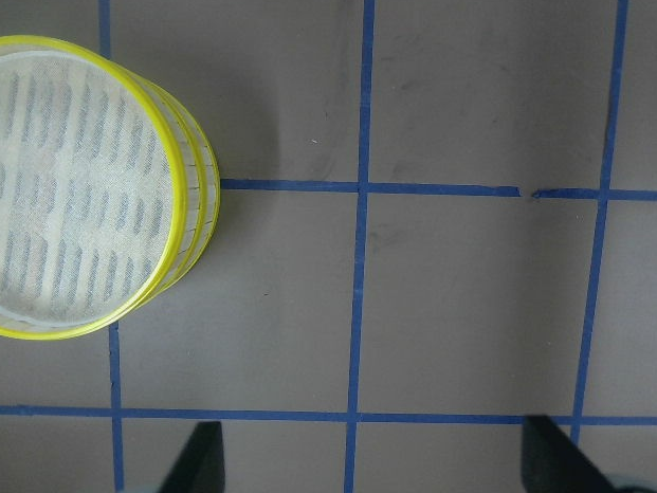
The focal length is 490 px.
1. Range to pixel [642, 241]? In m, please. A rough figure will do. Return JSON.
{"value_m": 0.48}
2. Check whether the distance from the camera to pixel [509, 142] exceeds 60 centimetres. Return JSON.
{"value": false}
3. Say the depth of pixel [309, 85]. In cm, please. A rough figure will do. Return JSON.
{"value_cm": 46}
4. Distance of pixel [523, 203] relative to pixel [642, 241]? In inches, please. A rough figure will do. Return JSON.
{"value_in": 5}
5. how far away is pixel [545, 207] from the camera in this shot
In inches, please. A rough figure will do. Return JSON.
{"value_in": 19}
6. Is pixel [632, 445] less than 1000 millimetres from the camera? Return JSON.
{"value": true}
